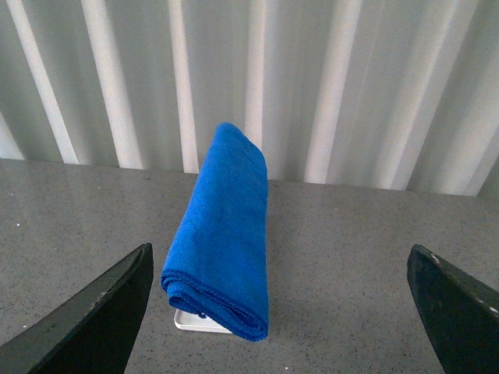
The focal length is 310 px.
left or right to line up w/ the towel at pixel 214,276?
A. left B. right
A. left
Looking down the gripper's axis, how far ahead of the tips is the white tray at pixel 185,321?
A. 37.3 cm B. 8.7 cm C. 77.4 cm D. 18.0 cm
D. 18.0 cm
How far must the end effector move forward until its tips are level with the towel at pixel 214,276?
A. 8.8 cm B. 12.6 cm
B. 12.6 cm
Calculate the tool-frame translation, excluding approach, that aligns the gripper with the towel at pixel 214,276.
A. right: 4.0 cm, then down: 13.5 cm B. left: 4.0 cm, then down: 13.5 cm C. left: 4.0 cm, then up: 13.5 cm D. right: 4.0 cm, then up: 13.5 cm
B. left: 4.0 cm, then down: 13.5 cm
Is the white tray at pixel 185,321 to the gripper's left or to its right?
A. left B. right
A. left
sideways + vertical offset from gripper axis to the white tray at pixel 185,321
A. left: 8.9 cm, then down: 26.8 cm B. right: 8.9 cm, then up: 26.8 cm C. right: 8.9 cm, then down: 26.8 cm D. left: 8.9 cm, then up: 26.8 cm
A. left: 8.9 cm, then down: 26.8 cm
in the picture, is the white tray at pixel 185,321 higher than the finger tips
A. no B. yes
A. no
